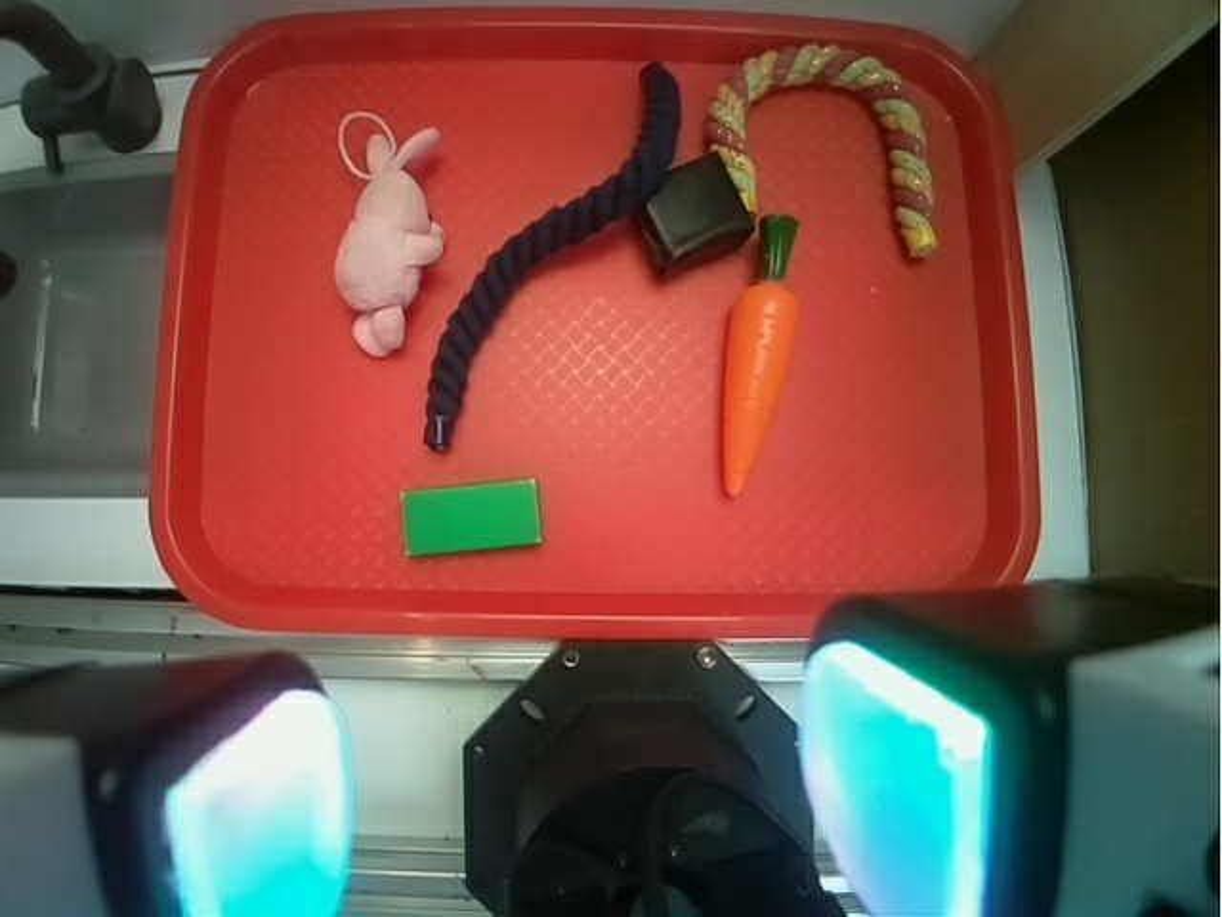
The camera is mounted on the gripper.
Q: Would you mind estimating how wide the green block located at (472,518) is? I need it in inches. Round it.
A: 1 inch.
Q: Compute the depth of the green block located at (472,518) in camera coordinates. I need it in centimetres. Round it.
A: 27 centimetres.
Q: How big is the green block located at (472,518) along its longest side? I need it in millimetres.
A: 59 millimetres.
